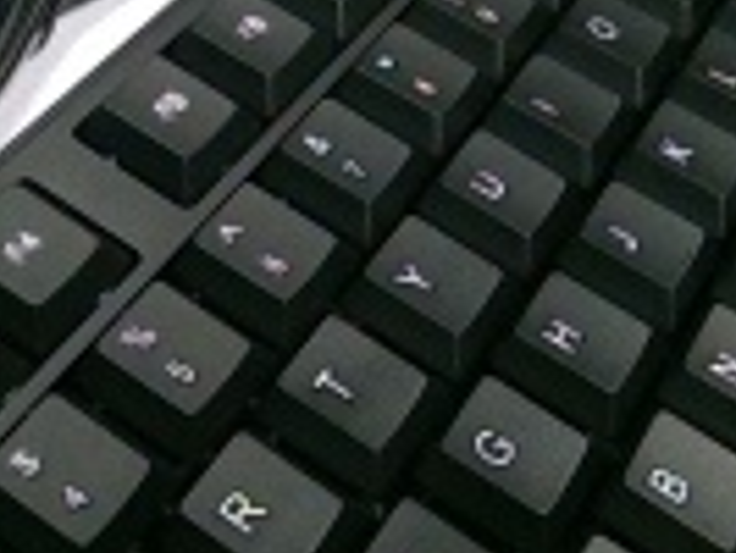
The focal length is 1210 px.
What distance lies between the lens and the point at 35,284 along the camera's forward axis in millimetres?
138

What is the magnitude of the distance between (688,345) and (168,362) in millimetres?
67

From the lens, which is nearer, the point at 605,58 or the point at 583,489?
the point at 583,489

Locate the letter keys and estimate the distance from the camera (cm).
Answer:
(528, 107), 17.1 cm

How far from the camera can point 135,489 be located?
0.421 ft

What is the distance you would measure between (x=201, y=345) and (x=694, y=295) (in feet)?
0.221

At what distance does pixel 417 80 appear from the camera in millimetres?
170

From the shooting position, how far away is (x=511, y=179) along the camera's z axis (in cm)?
16.3

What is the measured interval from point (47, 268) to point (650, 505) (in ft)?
0.246

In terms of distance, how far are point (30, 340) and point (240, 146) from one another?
0.041 metres

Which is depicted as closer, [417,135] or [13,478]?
[13,478]

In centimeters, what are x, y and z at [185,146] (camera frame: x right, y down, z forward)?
(-2.4, -1.7, 15.4)

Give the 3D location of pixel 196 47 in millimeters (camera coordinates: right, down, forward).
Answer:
(-24, -32, 166)

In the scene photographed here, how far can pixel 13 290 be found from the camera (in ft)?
0.451

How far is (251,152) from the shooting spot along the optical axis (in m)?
0.161

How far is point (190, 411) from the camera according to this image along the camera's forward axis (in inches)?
5.29

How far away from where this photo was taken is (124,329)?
0.138m

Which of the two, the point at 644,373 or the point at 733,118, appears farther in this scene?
the point at 733,118
